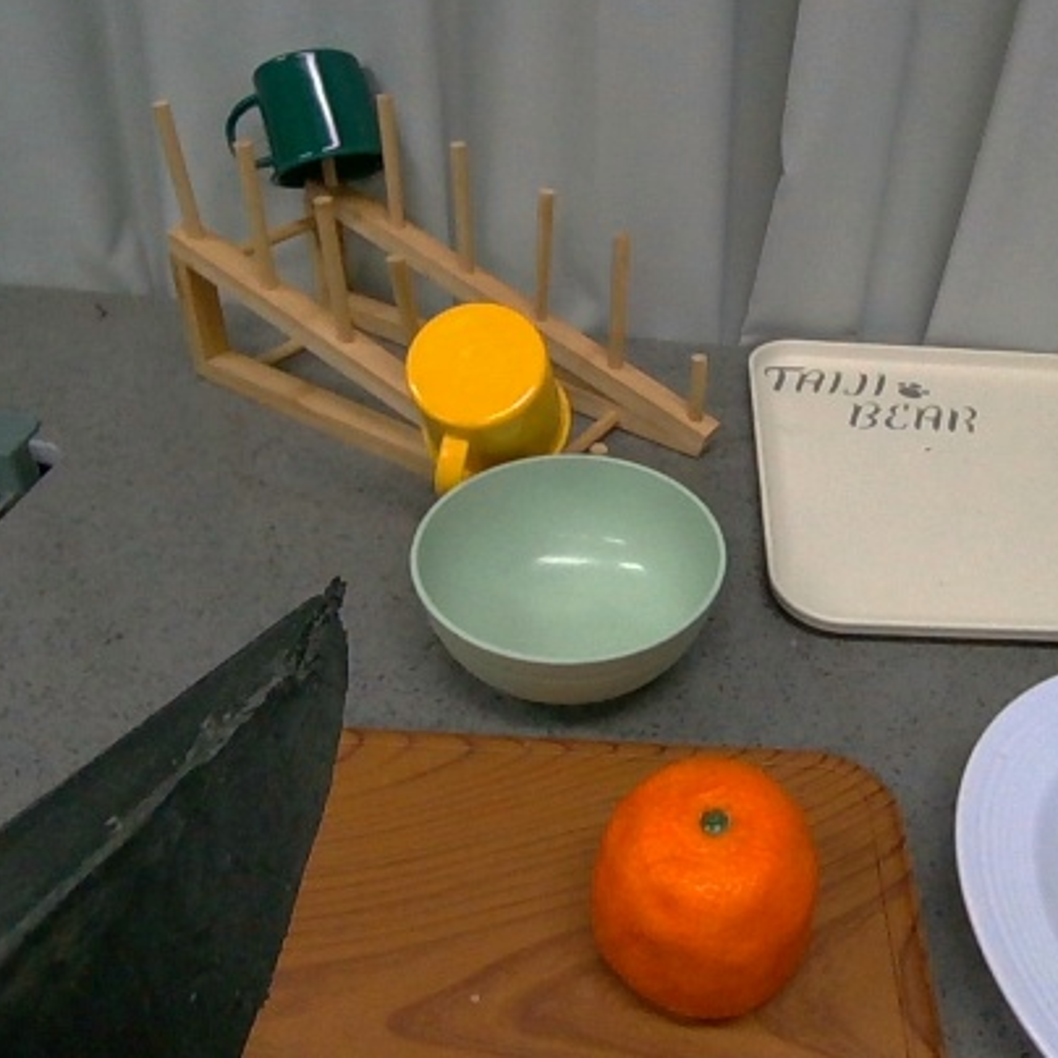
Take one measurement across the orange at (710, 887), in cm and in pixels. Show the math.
True span ≈ 7.0 cm
Edges: (593, 887), (818, 887)
Span in the image = 818 - 593 = 225 px
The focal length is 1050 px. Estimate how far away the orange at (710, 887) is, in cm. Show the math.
Depth = focal length * true span / span in the image = 1050 * 7.0 / 225 = 32.7 cm
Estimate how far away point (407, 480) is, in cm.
59.4
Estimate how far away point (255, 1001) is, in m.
0.085
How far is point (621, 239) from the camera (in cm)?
60.4
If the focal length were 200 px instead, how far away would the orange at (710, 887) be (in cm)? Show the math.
Depth = focal length * true span / span in the image = 200 * 7.0 / 225 = 6.2 cm
